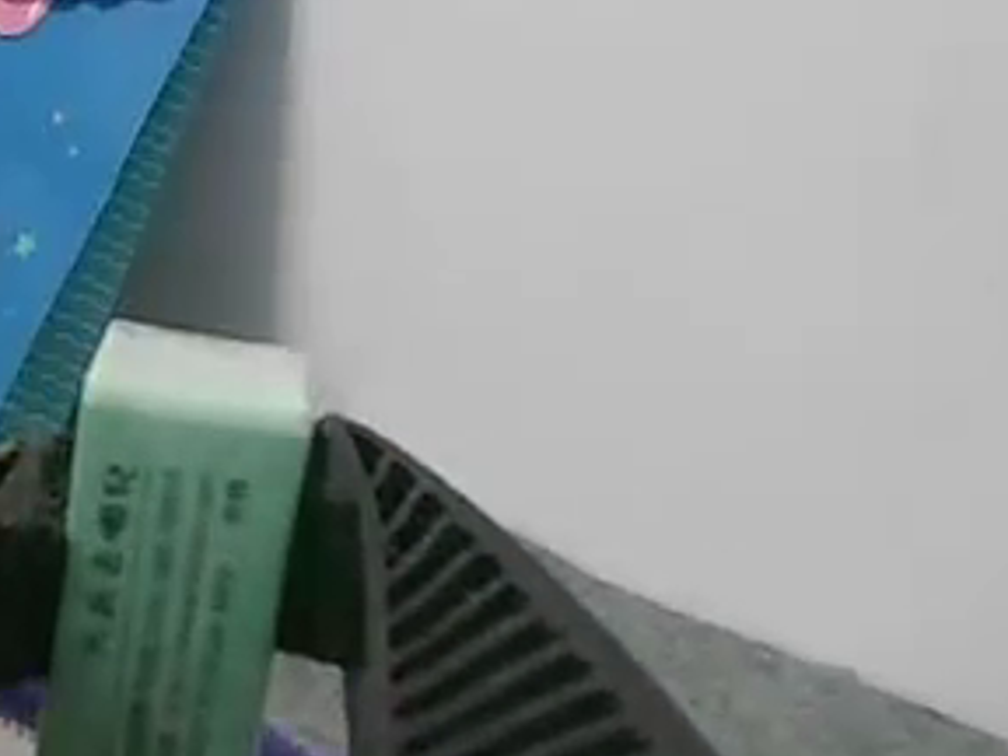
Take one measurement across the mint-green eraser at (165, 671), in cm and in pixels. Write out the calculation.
True size ~ 1.6 cm
Endpoints: (53, 657), (268, 684)
Size in pixels = sqrt((268 - 53)**2 + (684 - 657)**2) = 217 px
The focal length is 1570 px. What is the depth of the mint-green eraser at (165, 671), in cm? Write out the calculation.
Depth = focal length * true size / size in pixels = 1570 * 1.6 / 217 = 11.6 cm
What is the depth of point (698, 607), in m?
0.487
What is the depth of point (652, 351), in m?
0.482
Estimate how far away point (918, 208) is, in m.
0.426
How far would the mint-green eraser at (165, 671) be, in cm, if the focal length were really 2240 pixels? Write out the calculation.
Depth = focal length * true size / size in pixels = 2240 * 1.6 / 217 = 16.5 cm
